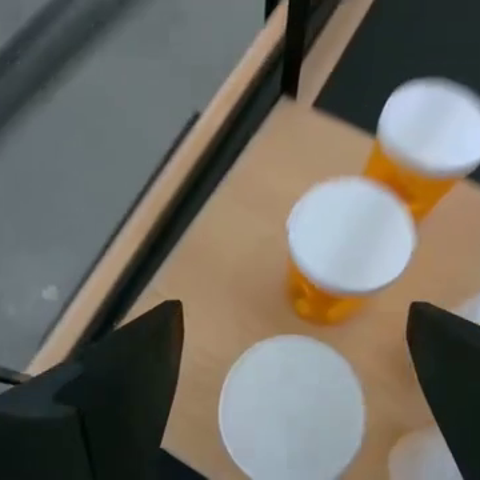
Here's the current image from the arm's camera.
> Q: how far are the fingertips from the white-capped bottle located at [294, 406]?
~3.3 cm
